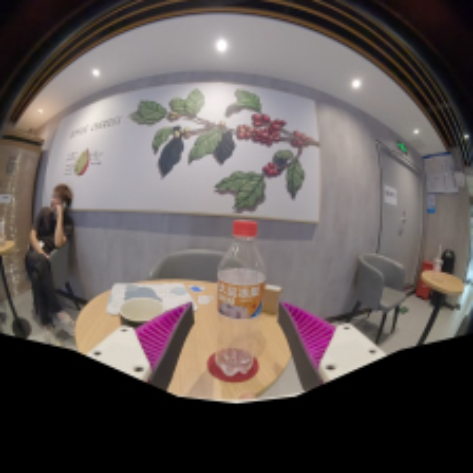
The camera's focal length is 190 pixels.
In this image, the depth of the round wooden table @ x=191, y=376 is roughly 22.4 cm.
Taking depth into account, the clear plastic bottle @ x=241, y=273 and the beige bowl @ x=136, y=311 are 19.6 cm apart.
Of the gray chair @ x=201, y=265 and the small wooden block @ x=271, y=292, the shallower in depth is the small wooden block.
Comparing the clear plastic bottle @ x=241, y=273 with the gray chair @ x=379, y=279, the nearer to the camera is the clear plastic bottle.
